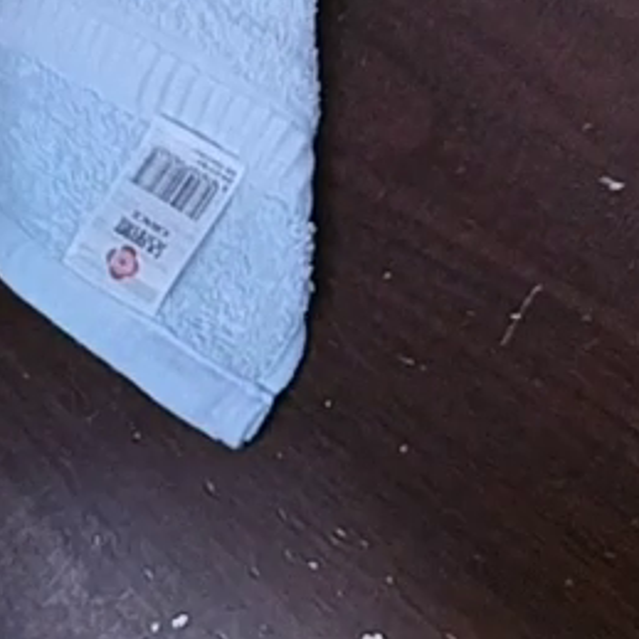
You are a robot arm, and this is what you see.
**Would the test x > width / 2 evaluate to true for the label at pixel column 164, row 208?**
no

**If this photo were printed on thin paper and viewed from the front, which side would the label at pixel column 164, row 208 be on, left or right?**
left

